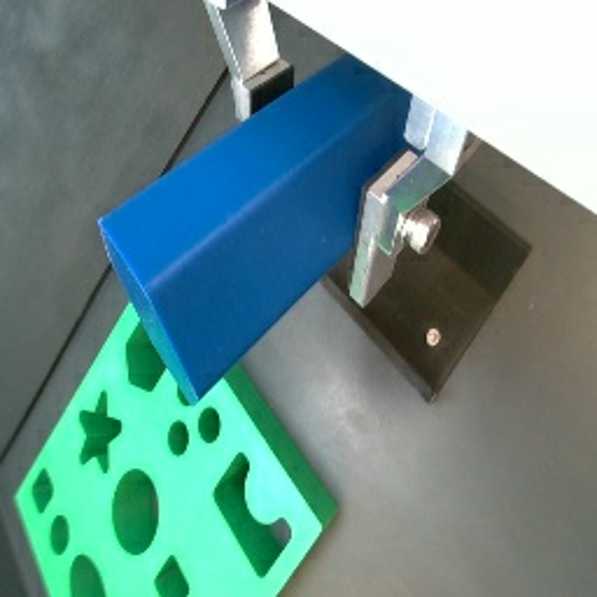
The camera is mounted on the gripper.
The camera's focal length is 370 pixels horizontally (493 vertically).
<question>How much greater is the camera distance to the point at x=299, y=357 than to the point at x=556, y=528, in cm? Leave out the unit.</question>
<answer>8.4</answer>
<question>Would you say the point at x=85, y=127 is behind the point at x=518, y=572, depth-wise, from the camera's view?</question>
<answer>yep</answer>
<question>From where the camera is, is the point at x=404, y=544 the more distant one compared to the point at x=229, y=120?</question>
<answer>nope</answer>
